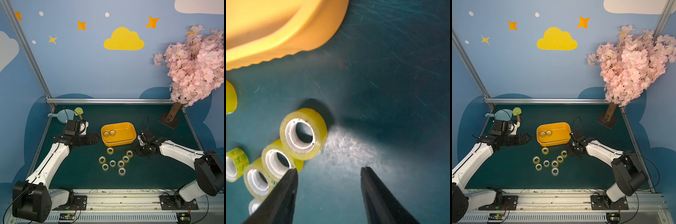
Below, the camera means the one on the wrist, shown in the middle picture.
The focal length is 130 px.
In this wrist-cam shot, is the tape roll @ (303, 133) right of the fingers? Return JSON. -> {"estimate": false}
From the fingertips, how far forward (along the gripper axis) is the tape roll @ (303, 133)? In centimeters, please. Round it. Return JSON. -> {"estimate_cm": 6}
